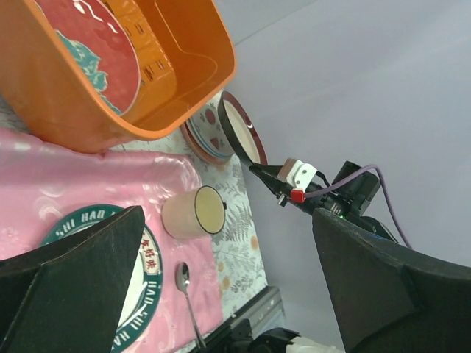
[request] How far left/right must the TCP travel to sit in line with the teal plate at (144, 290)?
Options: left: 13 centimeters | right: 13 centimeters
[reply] left: 13 centimeters
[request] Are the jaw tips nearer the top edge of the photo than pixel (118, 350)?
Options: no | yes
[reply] yes
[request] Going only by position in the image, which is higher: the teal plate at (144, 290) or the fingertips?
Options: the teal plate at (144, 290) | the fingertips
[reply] the fingertips
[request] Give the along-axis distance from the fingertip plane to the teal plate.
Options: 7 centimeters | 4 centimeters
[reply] 7 centimeters
